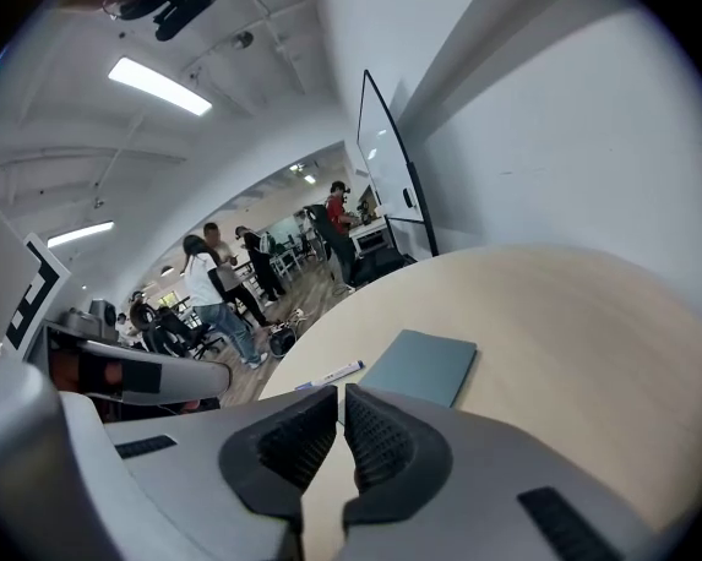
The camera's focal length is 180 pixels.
Camera-to-notebook at pixel (420, 365) range? Measure in feet. Just the number.
Answer: 1.0
Find the depth of pixel (237, 326). Measure in feet. Just the number.
Answer: 6.0
From the camera, how far is pixel (468, 156)? Measure in feet. Just the number.
Answer: 2.7
Find the depth of pixel (385, 245). Measure in feet. Just the number.
Answer: 4.8
How far does the camera sit from pixel (246, 339)? Measure in feet. Just the number.
Answer: 6.2
Determine the distance from the notebook at pixel (420, 365) to pixel (385, 245). Measure in feet. Just the number.
Answer: 4.2
Pixel (511, 328) or pixel (298, 265), which one's closer?
Answer: pixel (511, 328)
Could you estimate how far pixel (439, 228) is from the camera? Measure in feet. Just the number.
Answer: 5.2
